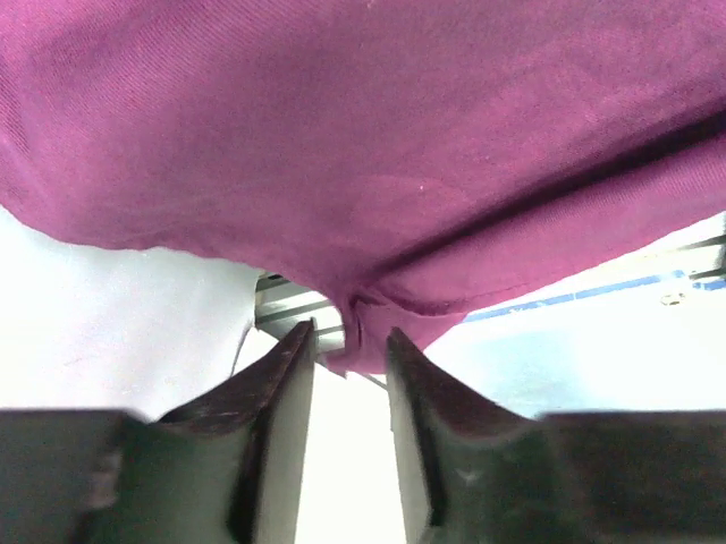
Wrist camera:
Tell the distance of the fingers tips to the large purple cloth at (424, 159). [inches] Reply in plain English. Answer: It measures 2.4 inches.
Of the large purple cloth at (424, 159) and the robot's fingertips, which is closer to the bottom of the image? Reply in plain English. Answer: The robot's fingertips are nearer the bottom of the image than the large purple cloth at (424, 159).
